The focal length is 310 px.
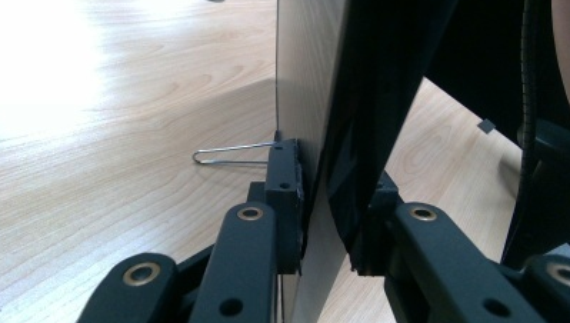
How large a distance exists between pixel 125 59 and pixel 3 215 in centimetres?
18.4

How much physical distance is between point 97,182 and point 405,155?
0.318 m

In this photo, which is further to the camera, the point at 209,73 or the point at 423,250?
the point at 209,73

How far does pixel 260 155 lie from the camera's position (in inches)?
11.50

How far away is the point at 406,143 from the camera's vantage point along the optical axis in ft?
1.277

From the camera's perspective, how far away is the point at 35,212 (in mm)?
194

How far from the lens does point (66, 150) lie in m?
0.227

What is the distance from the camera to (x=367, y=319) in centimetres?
22.6

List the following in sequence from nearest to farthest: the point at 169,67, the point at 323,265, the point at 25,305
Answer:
the point at 323,265 → the point at 25,305 → the point at 169,67

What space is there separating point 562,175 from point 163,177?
1.376 ft

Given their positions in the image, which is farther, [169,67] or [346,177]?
[169,67]

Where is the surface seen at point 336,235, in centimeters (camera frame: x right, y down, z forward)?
(1.3, 1.9, 8.0)

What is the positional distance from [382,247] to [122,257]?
6.86 inches

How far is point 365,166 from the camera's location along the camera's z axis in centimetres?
6.6

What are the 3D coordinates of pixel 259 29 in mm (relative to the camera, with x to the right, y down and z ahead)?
(-37, -193, 451)

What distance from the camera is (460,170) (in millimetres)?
392

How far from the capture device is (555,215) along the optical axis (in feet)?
1.199

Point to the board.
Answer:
(307, 97)
